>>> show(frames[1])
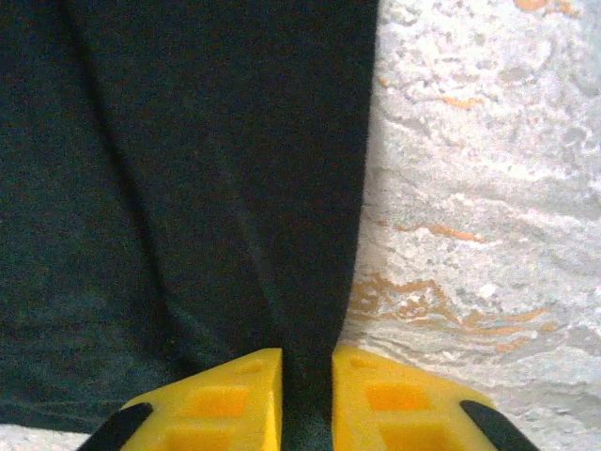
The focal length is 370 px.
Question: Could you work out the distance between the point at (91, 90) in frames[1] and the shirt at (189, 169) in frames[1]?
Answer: 29 mm

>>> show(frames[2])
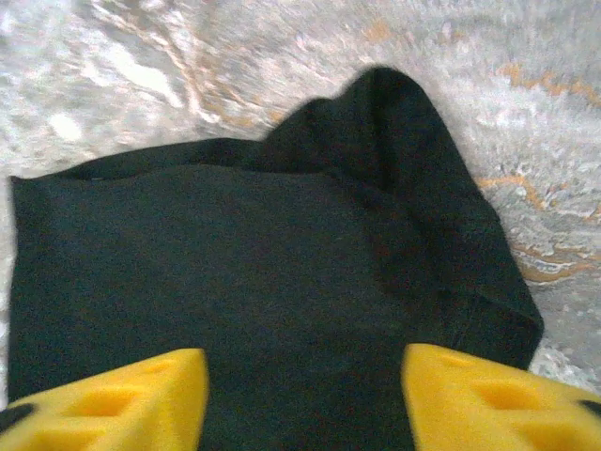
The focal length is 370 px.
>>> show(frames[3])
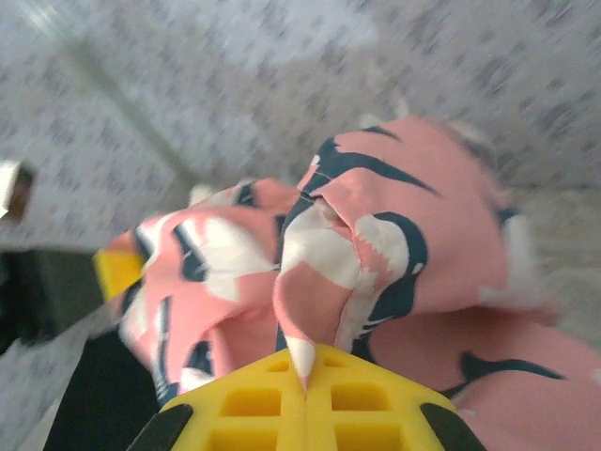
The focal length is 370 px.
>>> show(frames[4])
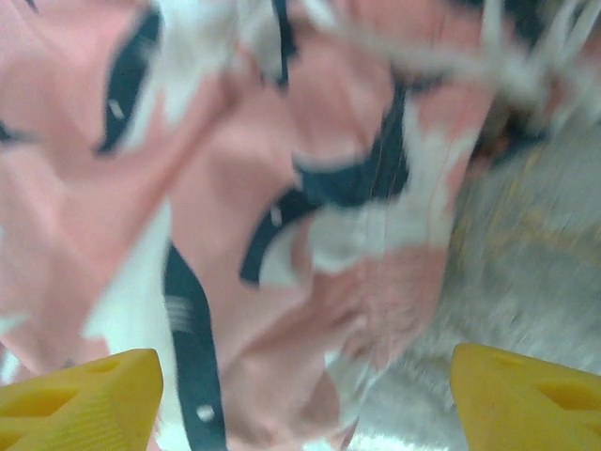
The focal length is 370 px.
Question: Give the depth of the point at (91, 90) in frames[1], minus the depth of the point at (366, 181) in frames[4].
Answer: -39 mm

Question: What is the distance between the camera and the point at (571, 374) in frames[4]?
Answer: 72 mm

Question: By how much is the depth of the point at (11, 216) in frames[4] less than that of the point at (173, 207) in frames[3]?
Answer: 687 mm

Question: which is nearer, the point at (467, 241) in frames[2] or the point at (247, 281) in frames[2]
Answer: the point at (467, 241) in frames[2]

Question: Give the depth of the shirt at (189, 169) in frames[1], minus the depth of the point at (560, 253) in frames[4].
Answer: -48 mm

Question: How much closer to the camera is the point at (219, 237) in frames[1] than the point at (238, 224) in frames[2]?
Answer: 51 mm

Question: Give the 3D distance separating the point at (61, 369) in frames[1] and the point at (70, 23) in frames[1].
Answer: 88 mm

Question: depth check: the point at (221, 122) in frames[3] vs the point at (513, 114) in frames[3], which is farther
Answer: the point at (221, 122) in frames[3]

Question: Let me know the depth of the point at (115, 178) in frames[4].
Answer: 161 mm

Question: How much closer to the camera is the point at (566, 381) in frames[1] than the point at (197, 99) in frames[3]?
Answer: 558 mm

